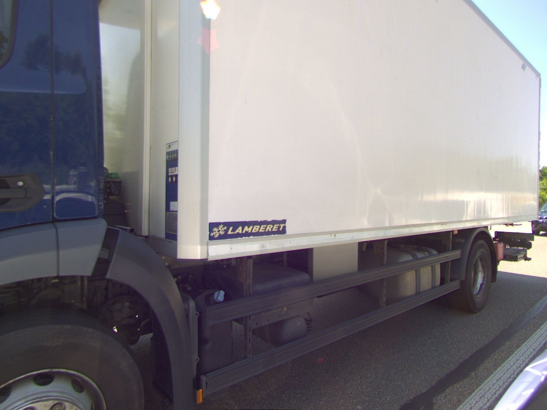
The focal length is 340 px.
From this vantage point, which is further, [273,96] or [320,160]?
[320,160]

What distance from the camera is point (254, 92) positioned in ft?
6.15

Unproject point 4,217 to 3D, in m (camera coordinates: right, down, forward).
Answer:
(-1.09, 0.05, 1.35)

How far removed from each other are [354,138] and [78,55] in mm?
1961

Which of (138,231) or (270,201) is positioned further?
(138,231)

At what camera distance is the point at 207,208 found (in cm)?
185

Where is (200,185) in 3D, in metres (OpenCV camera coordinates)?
(-0.41, -0.11, 1.89)

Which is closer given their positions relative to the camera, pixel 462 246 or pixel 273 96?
pixel 273 96

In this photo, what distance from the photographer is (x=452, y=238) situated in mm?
4611

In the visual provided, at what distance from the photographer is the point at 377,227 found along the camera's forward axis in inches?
115

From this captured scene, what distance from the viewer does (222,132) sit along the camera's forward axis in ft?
6.22

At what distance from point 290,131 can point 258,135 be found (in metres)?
0.24

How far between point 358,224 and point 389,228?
42cm

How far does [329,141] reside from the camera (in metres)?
2.54

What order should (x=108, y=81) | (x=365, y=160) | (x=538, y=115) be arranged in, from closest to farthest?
1. (x=108, y=81)
2. (x=365, y=160)
3. (x=538, y=115)

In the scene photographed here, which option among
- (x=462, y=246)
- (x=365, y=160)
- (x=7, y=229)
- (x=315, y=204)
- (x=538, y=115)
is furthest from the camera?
(x=538, y=115)

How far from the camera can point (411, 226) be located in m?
3.27

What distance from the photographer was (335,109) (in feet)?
8.26

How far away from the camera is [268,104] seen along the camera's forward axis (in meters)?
1.97

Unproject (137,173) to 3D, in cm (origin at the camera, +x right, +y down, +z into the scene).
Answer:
(-101, -22, 250)

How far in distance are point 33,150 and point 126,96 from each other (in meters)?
0.49

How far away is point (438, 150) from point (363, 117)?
4.44ft

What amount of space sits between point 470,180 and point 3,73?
181 inches
